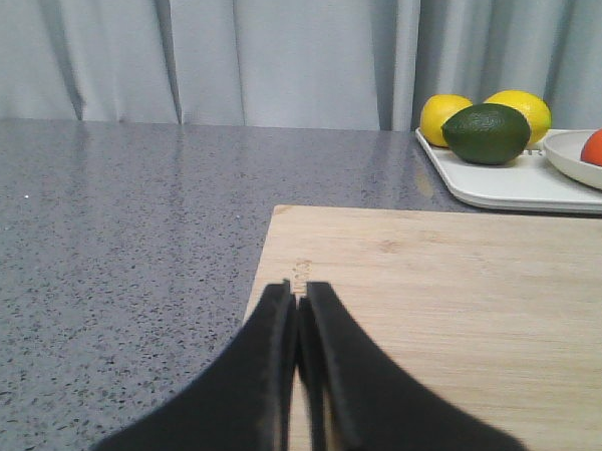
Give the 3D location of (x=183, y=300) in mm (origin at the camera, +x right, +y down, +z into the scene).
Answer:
(-67, 43, 284)

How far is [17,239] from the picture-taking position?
0.35 metres

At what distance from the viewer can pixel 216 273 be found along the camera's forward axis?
311 mm

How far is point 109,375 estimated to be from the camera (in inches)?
8.94

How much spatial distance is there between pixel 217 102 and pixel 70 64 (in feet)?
0.65

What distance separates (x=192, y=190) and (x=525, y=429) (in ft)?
1.10

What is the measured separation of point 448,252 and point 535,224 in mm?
88

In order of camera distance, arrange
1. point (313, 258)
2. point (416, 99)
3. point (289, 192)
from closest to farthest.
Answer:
point (313, 258) < point (289, 192) < point (416, 99)

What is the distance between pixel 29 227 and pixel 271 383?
35.4cm

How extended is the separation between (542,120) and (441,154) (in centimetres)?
12.2

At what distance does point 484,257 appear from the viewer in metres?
0.31

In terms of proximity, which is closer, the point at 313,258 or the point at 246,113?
the point at 313,258

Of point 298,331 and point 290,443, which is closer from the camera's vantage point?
point 298,331

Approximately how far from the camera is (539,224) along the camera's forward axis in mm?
357

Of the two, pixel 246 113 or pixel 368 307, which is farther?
pixel 246 113

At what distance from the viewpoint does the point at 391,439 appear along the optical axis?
6.2 centimetres

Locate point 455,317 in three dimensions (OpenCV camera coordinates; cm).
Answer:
(7.6, 4.5, 24.9)

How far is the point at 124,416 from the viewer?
8.08 inches

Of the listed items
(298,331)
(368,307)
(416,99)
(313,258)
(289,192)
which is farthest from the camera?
(416,99)

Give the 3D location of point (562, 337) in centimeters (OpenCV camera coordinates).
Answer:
(12.3, 5.2, 23.7)

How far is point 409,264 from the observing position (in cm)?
29.6

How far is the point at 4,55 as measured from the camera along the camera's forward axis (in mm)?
636

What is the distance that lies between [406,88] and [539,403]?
0.53 m
